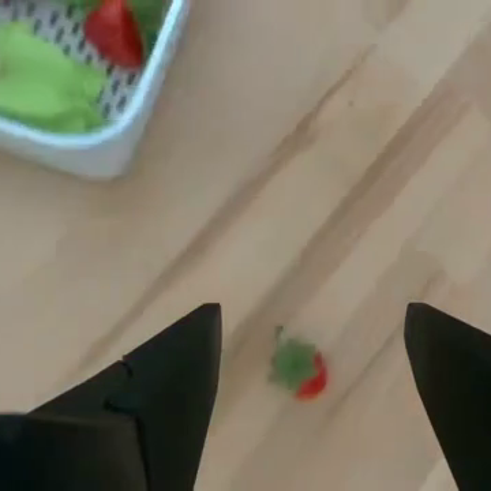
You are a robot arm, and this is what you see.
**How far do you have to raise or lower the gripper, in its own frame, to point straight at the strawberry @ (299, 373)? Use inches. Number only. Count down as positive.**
3.3

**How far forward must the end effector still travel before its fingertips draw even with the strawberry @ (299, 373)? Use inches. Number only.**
3.8

